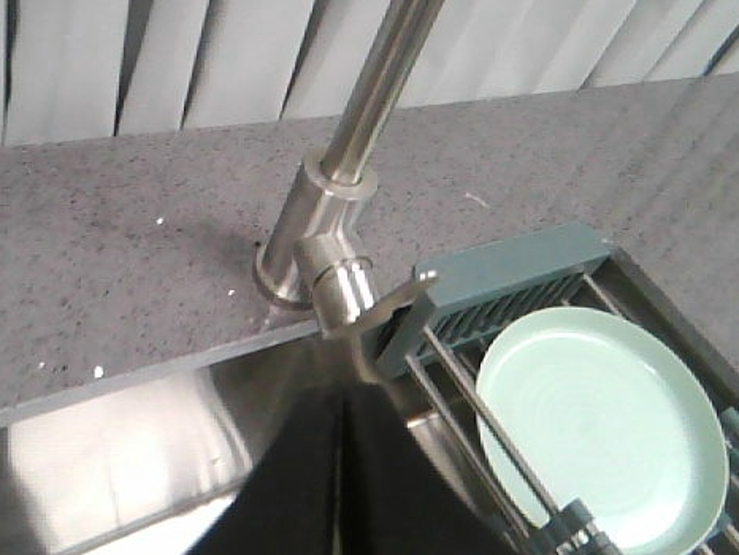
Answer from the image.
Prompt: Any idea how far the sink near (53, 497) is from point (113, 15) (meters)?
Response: 0.282

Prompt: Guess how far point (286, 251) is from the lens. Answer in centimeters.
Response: 45.3

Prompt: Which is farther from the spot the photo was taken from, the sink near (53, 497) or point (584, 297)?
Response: point (584, 297)

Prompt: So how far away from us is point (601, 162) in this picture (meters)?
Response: 0.756

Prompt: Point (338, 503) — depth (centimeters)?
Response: 11.4

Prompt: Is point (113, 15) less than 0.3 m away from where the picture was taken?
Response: no

